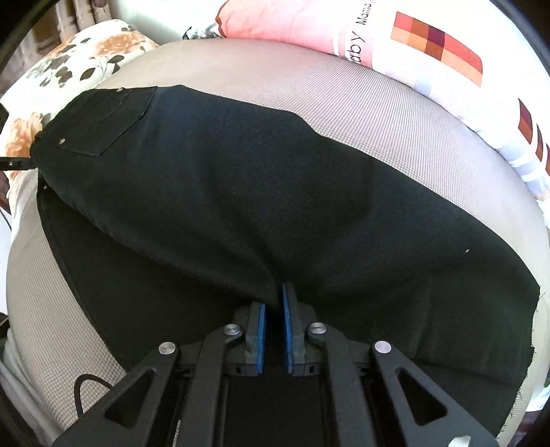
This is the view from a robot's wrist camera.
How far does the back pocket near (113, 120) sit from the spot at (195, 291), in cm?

approximately 25 cm

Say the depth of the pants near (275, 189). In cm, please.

approximately 15 cm

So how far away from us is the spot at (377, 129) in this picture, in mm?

approximately 194 mm

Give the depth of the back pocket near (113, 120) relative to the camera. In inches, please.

approximately 7 in

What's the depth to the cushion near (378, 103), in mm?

approximately 217 mm

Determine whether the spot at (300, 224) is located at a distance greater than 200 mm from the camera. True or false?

false

